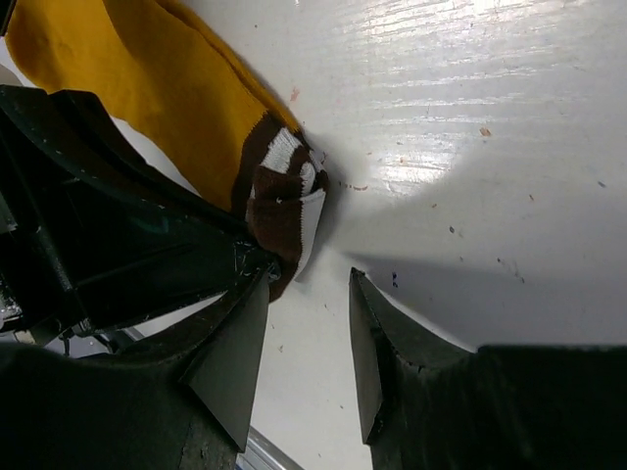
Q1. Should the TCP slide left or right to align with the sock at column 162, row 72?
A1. Easy: left.

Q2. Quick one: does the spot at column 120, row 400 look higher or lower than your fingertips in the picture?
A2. In the picture, the spot at column 120, row 400 appears lower than the fingertips.

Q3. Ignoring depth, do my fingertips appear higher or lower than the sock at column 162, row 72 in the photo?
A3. In the photo, the fingertips appear lower than the sock at column 162, row 72.

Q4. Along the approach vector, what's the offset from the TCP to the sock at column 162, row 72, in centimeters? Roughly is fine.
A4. 10 cm more.

